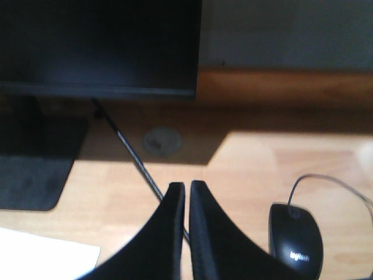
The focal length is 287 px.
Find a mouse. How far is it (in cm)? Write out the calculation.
Pixel: (296, 239)
Endpoints: (269, 241), (322, 241)
Apparent size = 322 − 269 = 53 px
Actual size ≈ 6.2 cm
Depth = focal length × actual size ÷ apparent size = 287 × 6.2 ÷ 53 = 33.6 cm
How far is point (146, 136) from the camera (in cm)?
50.2
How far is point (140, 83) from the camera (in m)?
0.318
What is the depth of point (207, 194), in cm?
10.3
